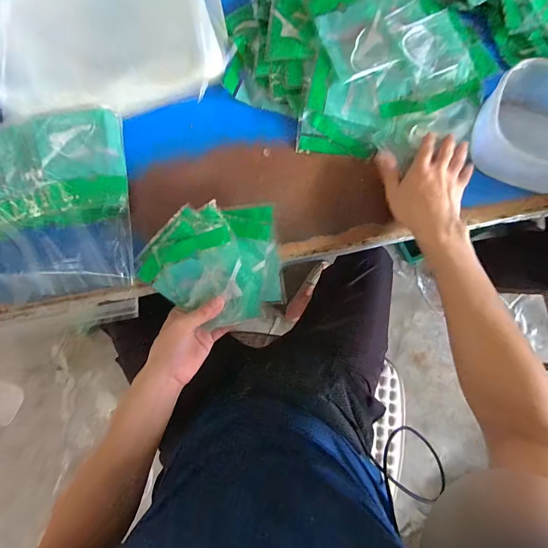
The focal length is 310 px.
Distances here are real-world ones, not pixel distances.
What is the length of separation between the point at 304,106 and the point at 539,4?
401 millimetres

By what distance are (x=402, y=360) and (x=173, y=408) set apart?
36.11 inches

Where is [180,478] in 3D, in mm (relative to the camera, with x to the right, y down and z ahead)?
(-153, 331, 537)

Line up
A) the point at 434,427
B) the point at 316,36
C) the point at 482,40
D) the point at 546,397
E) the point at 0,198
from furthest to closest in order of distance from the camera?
1. the point at 434,427
2. the point at 482,40
3. the point at 316,36
4. the point at 0,198
5. the point at 546,397

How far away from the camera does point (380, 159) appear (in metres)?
0.425

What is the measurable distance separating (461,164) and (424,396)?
894 mm

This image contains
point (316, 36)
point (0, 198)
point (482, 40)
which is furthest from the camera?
point (482, 40)

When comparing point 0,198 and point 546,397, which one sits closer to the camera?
point 546,397

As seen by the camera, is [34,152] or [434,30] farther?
[434,30]

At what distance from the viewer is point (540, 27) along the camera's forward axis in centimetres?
46.1

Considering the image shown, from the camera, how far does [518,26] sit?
0.464 metres

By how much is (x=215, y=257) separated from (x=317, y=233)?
0.146 meters

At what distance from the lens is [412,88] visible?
442mm

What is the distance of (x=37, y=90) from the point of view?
454 mm

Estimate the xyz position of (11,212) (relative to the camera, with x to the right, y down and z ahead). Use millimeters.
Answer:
(-326, -79, 384)

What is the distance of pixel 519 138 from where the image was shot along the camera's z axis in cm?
44.6

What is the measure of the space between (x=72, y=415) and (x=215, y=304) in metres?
1.082

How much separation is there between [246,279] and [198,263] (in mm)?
66

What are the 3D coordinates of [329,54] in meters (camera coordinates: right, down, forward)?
(0.081, -0.321, 0.434)

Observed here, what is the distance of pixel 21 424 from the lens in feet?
3.692

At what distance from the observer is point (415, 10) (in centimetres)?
44.2

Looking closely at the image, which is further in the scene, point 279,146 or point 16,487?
point 16,487

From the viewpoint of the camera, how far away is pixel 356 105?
44.7cm
